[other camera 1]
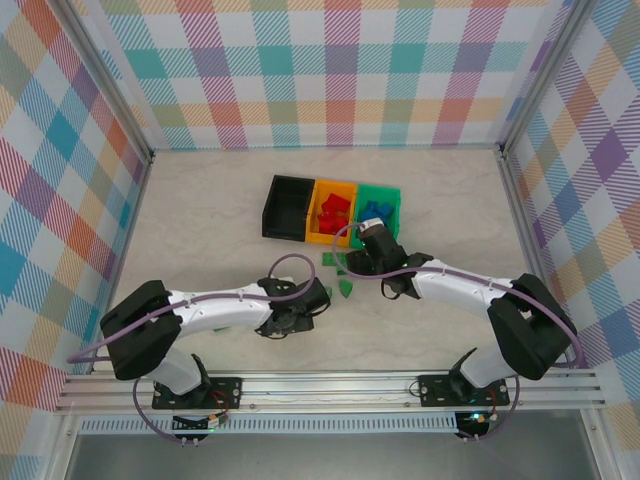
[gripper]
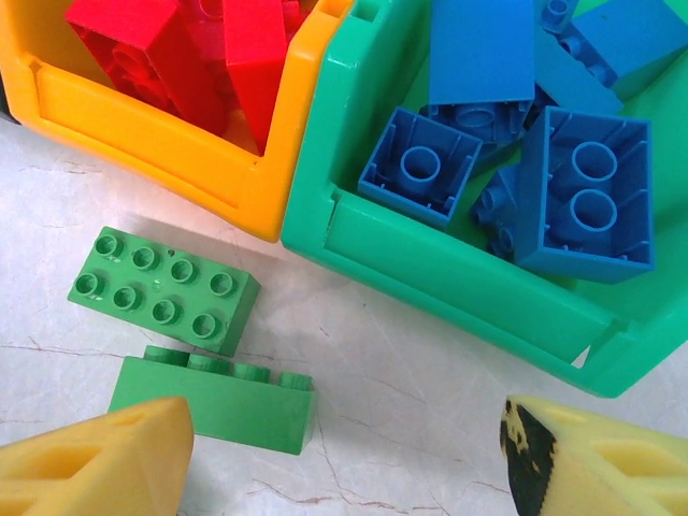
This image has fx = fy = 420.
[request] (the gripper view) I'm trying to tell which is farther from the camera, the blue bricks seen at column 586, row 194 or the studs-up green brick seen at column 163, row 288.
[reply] the studs-up green brick
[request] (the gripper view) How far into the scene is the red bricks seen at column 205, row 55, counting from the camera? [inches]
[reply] 6.5 inches
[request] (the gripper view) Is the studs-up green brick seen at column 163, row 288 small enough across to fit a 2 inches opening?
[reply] yep
